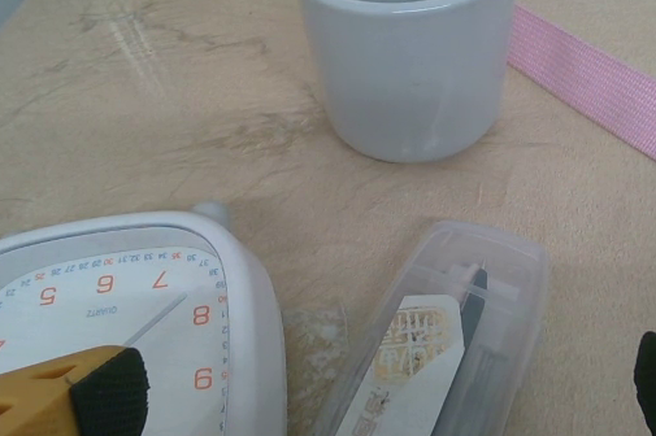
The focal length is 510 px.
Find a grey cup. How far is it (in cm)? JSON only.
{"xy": [405, 25], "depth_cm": 15.1}
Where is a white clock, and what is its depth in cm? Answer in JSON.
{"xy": [168, 382], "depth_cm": 12.7}
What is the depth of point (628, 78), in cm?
20.3
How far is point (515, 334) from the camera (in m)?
0.16
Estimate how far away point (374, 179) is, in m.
0.20
